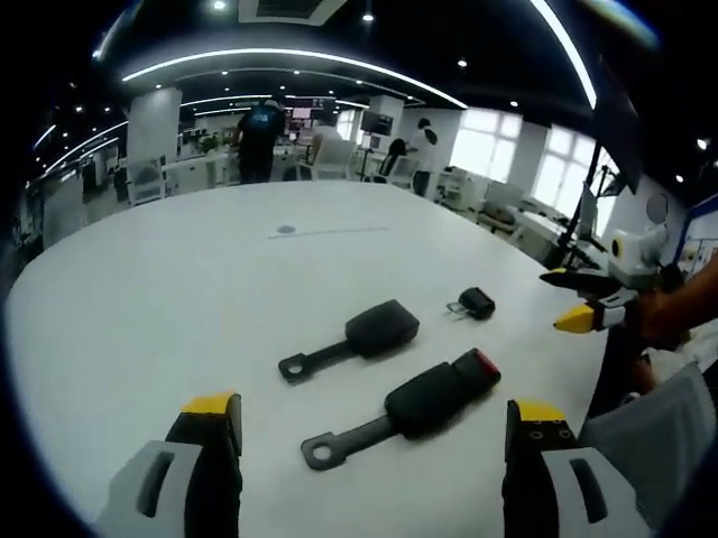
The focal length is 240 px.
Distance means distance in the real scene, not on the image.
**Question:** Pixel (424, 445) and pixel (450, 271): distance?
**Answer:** 33.3 cm.

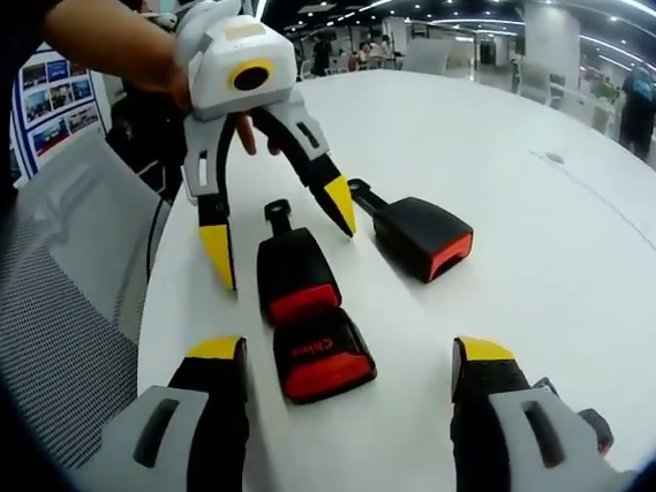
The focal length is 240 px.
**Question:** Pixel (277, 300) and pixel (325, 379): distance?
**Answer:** 5.5 cm.

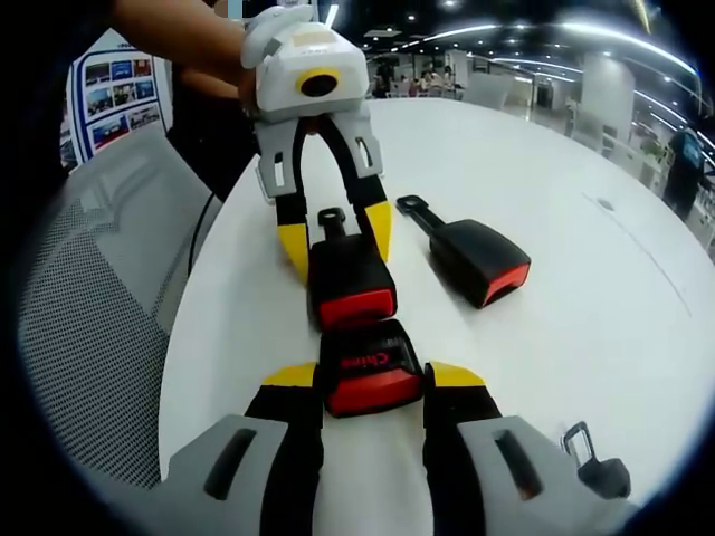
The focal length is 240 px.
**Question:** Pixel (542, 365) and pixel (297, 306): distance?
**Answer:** 17.6 cm.

